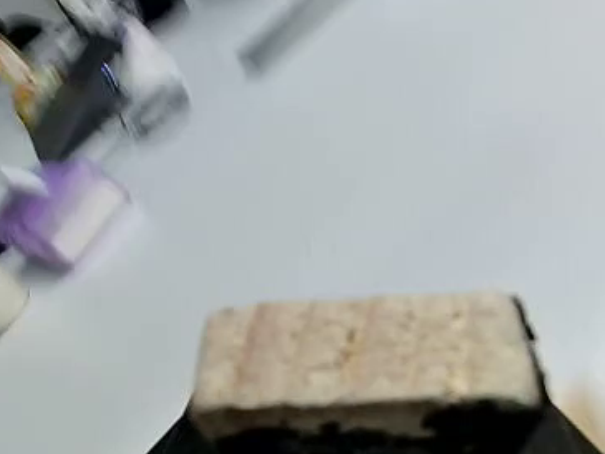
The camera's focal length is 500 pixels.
Which lies at a shorter distance from the camera: the spot at (348, 317) or the spot at (595, 363)? Answer: spot at (348, 317)
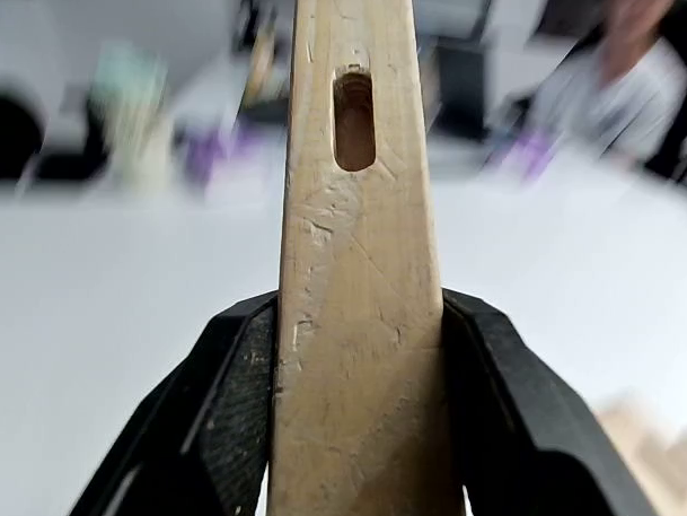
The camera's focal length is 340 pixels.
Which lies at a shorter distance from the camera: the spot at (425, 469) or the spot at (349, 70)? Answer: spot at (425, 469)
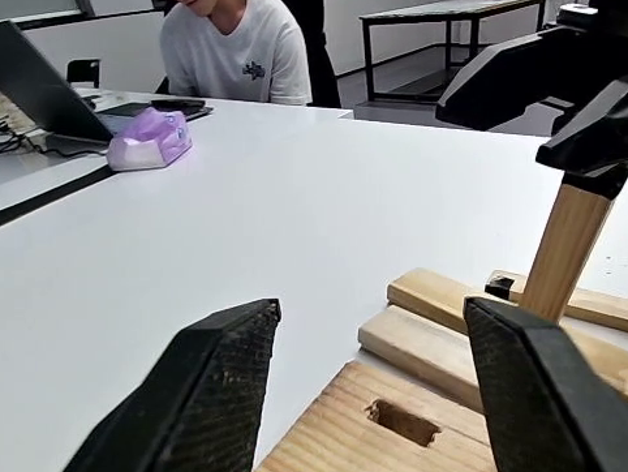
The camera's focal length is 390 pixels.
Which lies at a shorter distance from the camera: the spot at (256, 331) or the spot at (259, 35)? Answer: spot at (256, 331)
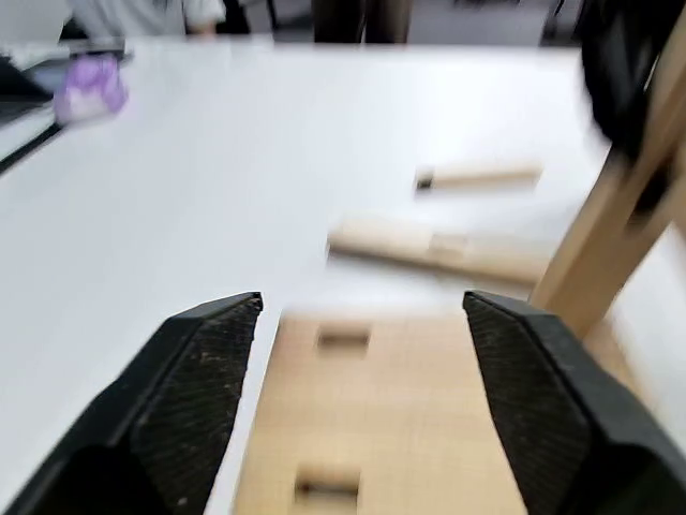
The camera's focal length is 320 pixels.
Which lies at a shorter distance from the camera: the spot at (206, 324) or the spot at (446, 181)? Answer: spot at (206, 324)
